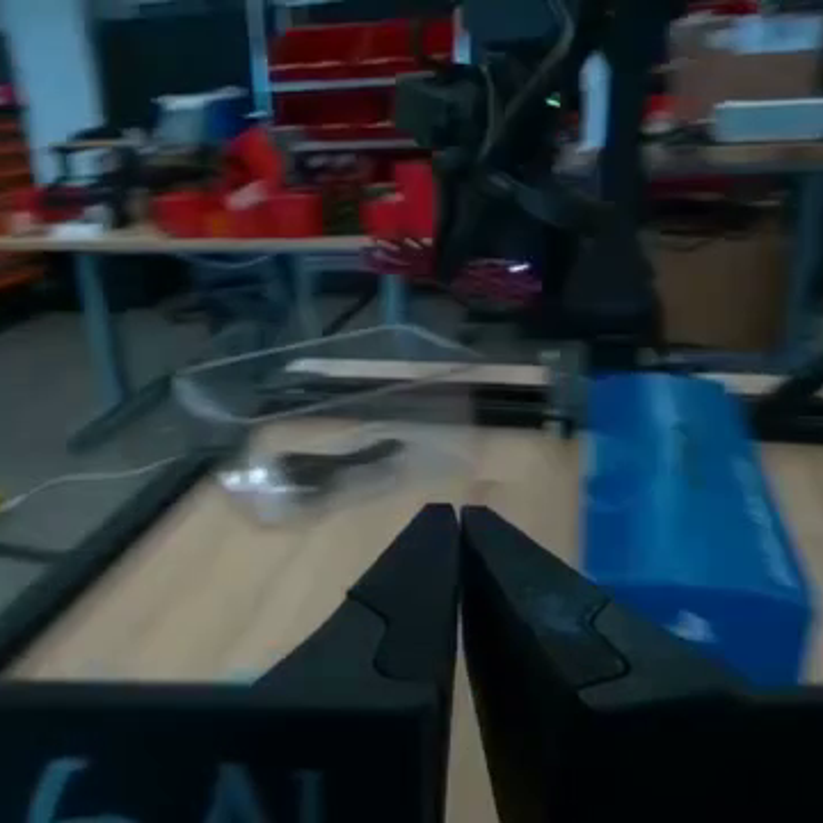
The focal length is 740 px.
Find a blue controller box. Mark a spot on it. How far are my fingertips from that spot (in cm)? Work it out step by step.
Where the fingertips would meet: pixel (469, 548), depth ≈ 11.0 cm
Blue controller box: pixel (686, 545), depth ≈ 22.5 cm
Ahead = object depth - fingertip depth = 22.5 - 11.0 = 11.5 cm
Right of the fingertips ≈ 7.7 cm
Down from the fingertips ≈ 1.9 cm
Total distance = √(ahead² + right² + down²) = √(11.5² + 7.7² + 1.9²) = 14.0 cm
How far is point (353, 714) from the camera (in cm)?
3.4
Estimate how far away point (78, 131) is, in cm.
481.8
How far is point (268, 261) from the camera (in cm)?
323.4
